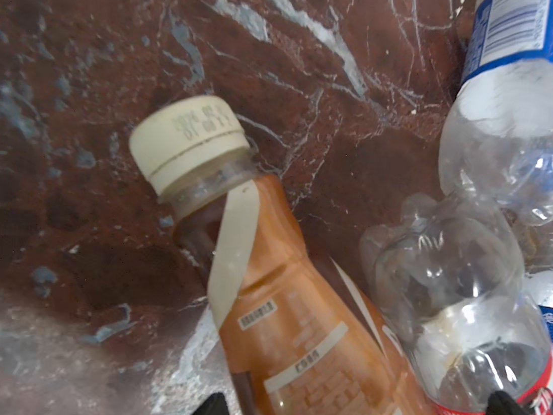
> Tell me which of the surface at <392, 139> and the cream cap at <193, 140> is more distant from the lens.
The surface at <392, 139>.
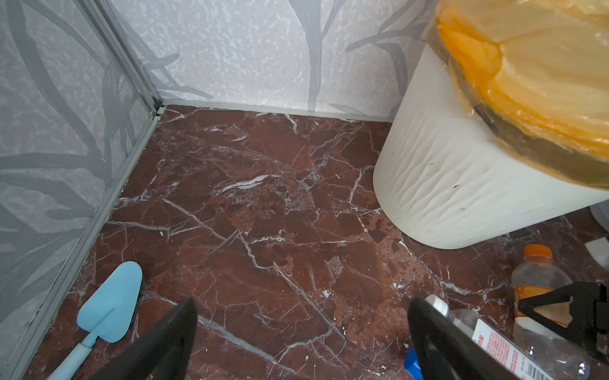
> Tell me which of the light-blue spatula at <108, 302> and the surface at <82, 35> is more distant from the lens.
The surface at <82, 35>.
